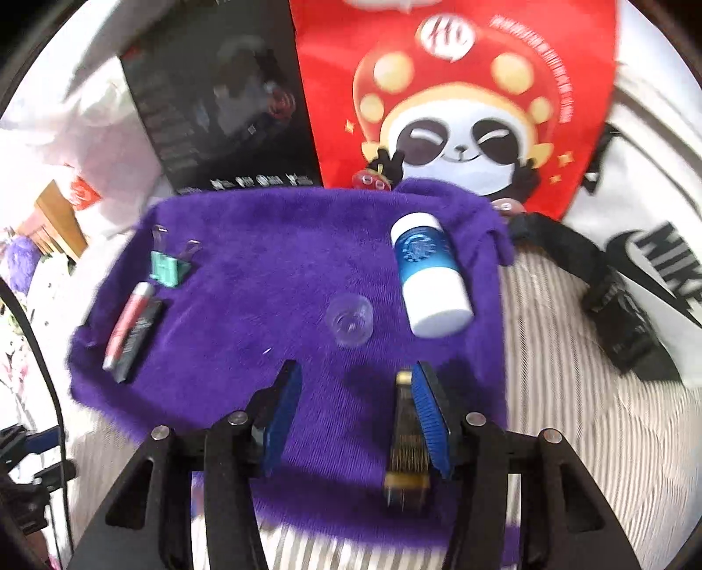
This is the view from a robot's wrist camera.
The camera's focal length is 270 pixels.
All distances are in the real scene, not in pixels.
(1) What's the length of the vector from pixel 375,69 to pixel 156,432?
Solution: 8.7 inches
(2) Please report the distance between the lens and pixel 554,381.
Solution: 5.5 inches
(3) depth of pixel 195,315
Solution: 7.2 inches
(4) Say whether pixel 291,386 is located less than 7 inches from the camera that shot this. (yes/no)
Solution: yes
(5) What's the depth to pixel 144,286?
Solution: 7.5 inches
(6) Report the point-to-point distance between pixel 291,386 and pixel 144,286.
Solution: 7.8 inches
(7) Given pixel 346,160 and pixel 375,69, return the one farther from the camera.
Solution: pixel 346,160
